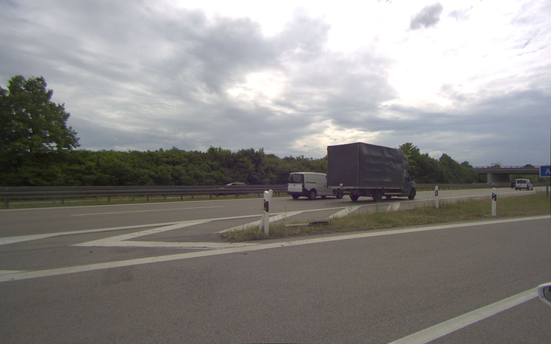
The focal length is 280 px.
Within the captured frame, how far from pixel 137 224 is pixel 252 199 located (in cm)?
927

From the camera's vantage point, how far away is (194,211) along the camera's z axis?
10.9 m

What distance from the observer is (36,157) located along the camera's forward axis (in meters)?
29.7

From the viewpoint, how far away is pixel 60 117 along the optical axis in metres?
31.5

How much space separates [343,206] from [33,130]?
34327 millimetres

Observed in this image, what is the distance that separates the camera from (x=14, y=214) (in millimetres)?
9660

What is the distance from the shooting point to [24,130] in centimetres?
2847

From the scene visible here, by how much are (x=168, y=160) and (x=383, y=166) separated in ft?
100

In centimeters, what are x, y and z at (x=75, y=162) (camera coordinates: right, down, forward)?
(-2218, -119, 3105)

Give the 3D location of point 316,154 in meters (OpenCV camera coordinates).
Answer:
(2.22, -1.10, 16.08)

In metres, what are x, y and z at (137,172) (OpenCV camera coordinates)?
(-16.21, -0.21, 32.67)

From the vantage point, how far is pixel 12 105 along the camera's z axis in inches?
1097

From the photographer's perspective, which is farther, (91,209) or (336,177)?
(336,177)

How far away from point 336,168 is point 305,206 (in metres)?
2.95

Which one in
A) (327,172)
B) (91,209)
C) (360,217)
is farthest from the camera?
(327,172)

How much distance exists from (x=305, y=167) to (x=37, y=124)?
28.5m

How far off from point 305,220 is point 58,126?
107 feet

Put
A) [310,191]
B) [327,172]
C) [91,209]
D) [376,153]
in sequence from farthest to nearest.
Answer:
1. [310,191]
2. [376,153]
3. [327,172]
4. [91,209]

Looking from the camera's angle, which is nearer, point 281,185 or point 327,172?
point 327,172

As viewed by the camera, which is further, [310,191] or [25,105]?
[25,105]

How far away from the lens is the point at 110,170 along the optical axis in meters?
31.5

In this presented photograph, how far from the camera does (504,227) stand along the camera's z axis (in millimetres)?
8227

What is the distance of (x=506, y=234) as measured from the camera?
724 centimetres
